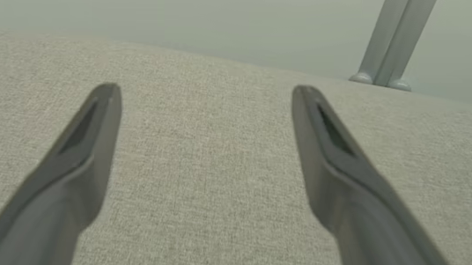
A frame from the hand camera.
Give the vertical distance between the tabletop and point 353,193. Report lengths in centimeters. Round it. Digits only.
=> 14
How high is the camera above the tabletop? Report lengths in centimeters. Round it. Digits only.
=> 20
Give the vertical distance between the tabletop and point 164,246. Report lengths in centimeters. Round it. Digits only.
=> 0
